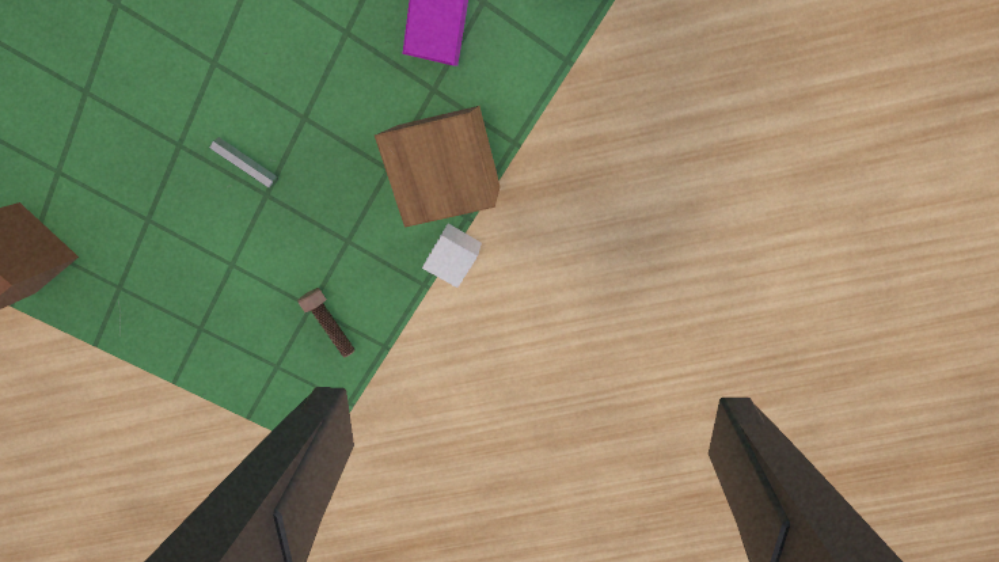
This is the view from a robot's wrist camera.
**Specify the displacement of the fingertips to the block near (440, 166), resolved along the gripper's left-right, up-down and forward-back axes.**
left 4 cm, up 3 cm and forward 13 cm

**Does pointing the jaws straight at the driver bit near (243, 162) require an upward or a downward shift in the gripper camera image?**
up

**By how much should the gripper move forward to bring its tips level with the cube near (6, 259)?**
13 cm

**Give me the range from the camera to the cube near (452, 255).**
25 cm

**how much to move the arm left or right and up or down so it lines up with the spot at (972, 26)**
right 21 cm and up 8 cm

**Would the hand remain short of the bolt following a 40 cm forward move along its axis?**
no

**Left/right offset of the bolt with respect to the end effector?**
left 11 cm

